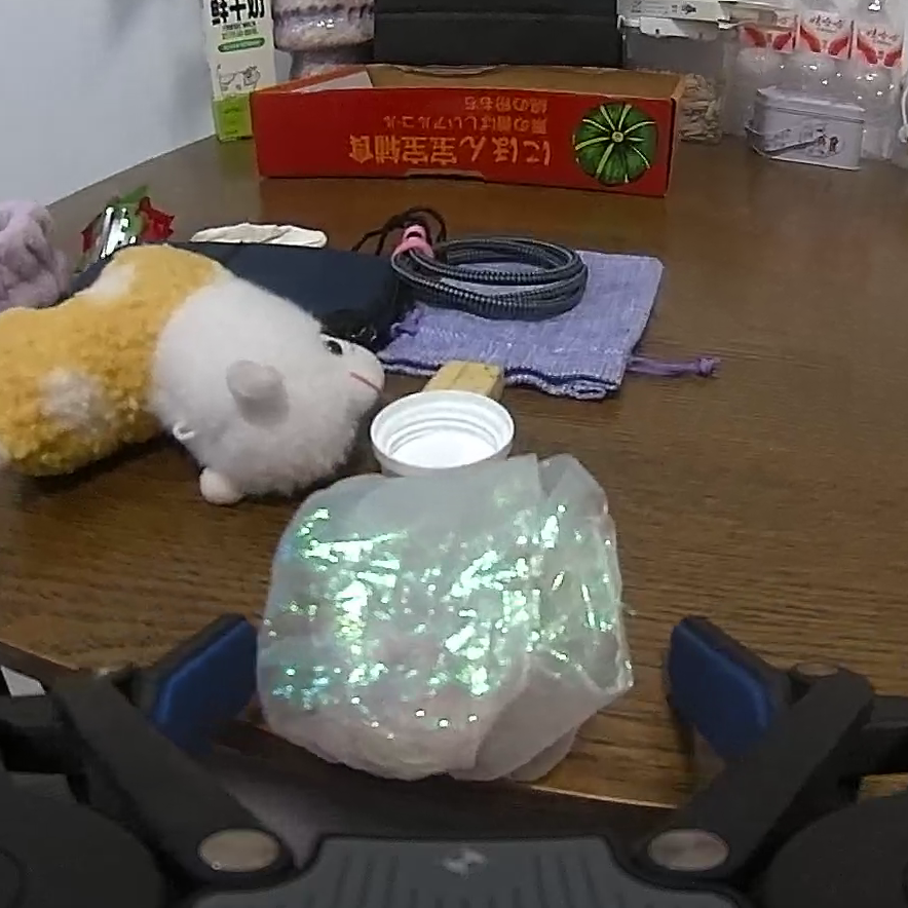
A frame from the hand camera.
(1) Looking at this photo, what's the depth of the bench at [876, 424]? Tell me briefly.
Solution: It's roughly 254 mm from the lens.
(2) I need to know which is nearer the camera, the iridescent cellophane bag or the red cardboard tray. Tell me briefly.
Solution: The iridescent cellophane bag, by the look of it.
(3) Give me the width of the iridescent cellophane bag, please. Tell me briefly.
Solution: 58 mm, roughly.
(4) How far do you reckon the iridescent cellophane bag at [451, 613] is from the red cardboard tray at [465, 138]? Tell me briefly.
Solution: Just about 477 mm.
